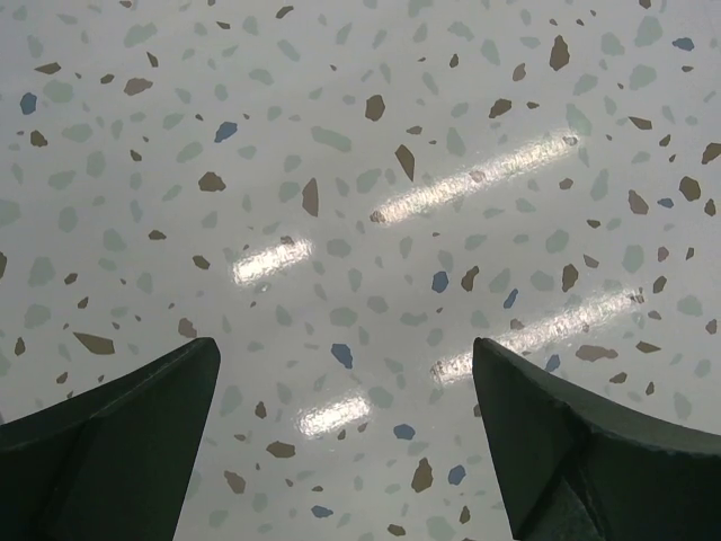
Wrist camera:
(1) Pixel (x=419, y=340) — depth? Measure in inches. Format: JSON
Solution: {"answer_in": 13}
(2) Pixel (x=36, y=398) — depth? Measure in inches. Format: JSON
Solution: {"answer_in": 13}
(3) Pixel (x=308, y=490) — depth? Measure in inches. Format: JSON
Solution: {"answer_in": 13}
